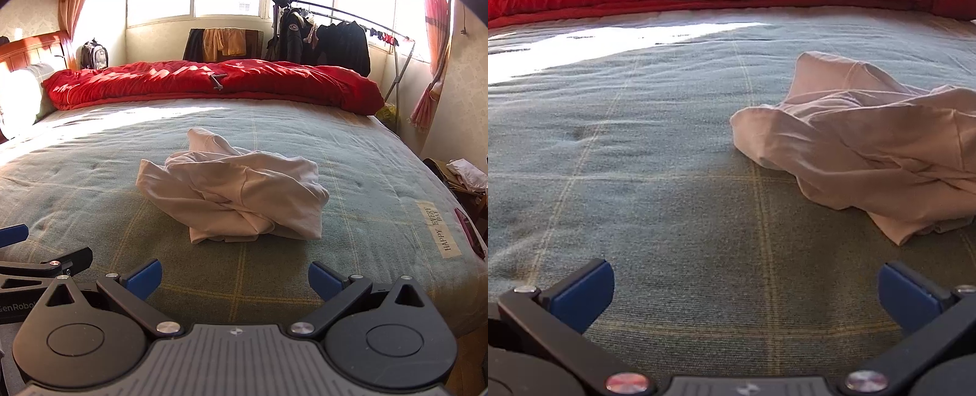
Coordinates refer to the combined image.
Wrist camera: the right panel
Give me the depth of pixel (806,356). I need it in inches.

Roughly 8.7 in

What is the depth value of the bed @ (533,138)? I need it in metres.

Roughly 0.394 m

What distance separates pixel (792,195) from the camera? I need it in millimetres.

Roughly 321 mm

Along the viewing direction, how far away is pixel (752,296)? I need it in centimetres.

Roughly 24.8 cm

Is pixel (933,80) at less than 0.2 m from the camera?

No

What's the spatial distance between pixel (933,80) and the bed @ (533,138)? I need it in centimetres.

Roughly 53.4 cm

